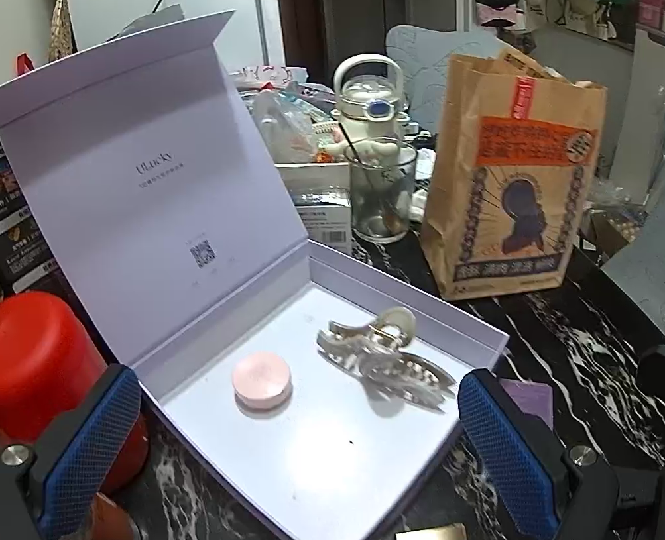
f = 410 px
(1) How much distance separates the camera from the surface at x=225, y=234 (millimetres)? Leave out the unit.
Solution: 354
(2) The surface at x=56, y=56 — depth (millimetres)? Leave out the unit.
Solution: 408
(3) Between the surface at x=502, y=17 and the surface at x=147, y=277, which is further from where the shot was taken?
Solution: surface at x=502, y=17
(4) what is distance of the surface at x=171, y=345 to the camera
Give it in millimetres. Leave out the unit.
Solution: 320
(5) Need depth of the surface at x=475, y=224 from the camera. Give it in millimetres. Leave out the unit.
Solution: 360
